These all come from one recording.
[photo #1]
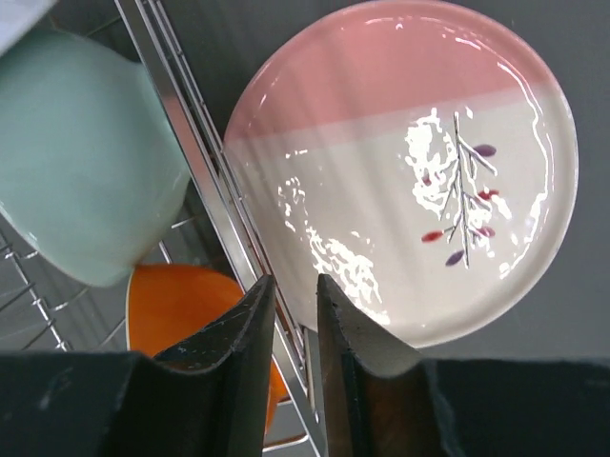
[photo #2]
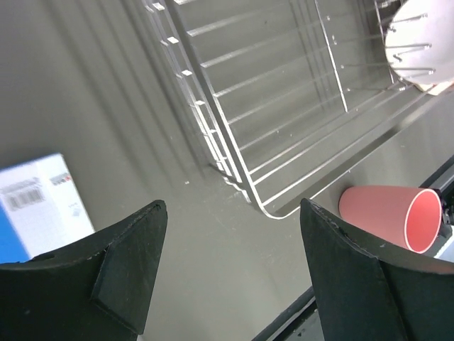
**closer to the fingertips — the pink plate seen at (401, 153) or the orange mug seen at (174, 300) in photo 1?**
orange mug

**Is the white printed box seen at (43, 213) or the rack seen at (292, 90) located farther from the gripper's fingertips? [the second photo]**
rack

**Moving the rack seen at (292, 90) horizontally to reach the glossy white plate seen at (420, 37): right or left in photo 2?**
right

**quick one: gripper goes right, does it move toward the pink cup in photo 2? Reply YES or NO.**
YES

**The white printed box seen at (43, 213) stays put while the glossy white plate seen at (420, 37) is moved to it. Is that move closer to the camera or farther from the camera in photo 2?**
closer

